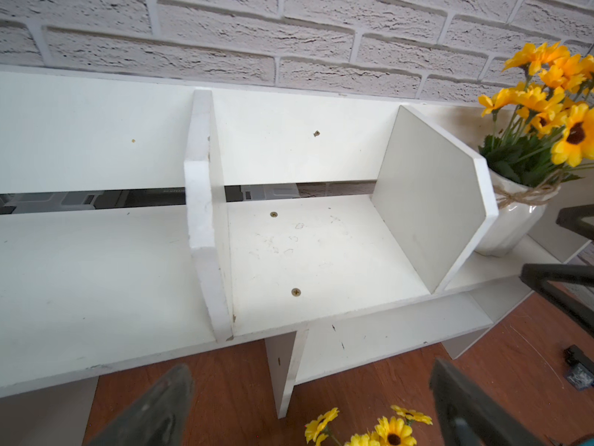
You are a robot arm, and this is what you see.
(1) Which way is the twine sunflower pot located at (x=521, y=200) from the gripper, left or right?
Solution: right
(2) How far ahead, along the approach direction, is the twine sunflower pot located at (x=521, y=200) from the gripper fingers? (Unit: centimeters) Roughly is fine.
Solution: 15
